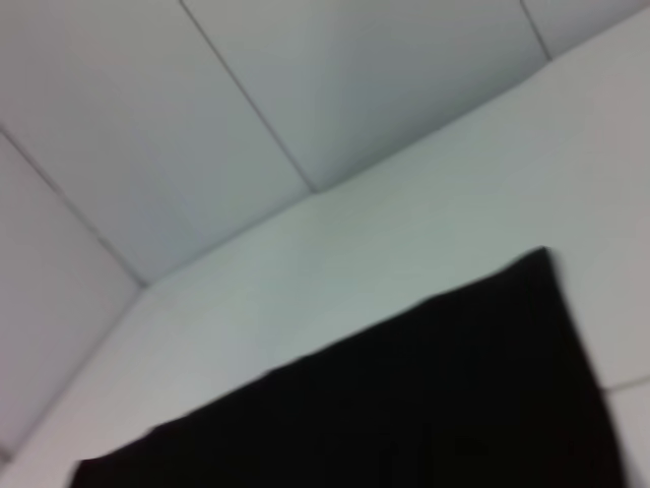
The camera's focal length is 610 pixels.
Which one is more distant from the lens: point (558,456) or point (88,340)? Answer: Point (88,340) is the more distant one.
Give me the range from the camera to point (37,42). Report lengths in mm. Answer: About 929 millimetres.
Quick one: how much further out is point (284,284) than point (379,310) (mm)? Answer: Approximately 211 millimetres.
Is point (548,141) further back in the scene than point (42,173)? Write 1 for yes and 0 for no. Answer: 0
